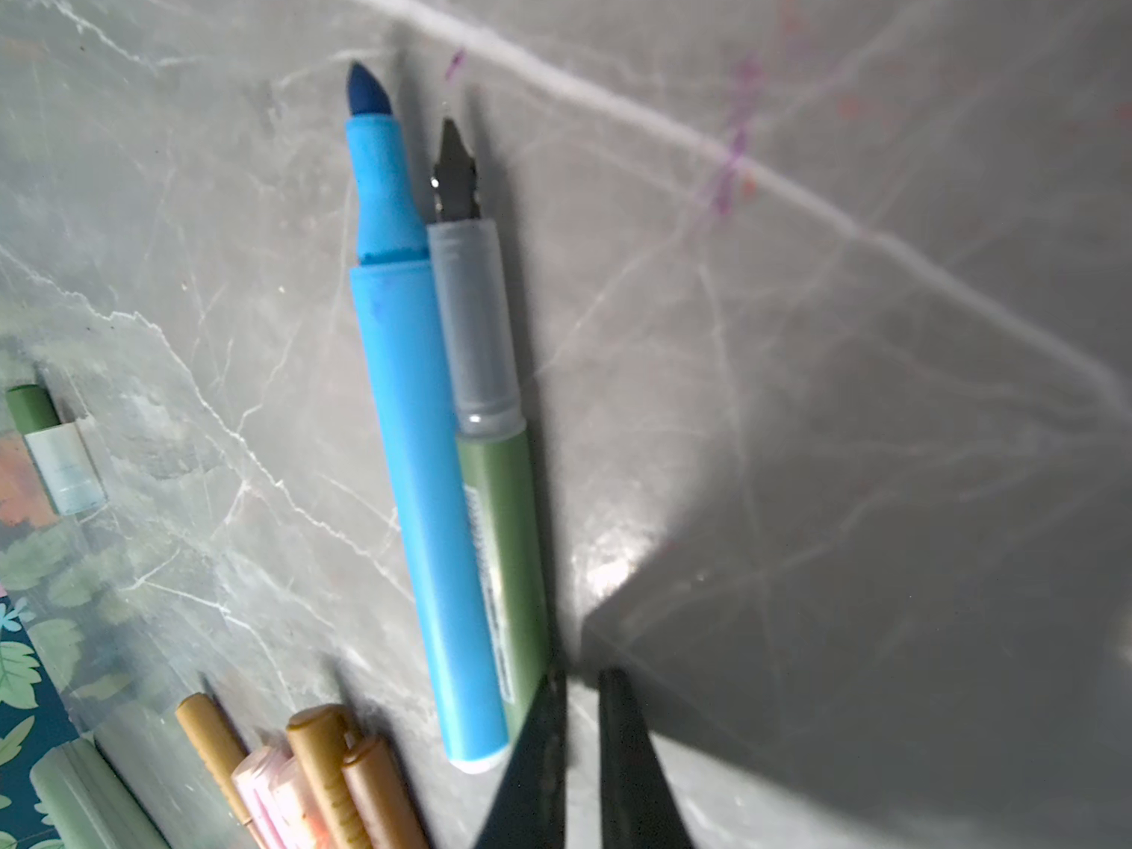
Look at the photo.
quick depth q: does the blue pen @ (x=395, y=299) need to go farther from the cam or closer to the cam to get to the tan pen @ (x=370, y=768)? farther
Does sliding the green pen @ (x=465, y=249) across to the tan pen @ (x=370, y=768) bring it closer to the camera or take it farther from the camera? farther
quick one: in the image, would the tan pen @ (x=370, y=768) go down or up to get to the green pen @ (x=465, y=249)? up
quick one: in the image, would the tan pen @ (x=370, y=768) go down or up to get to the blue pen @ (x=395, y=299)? up
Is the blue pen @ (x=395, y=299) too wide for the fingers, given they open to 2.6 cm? Nope.
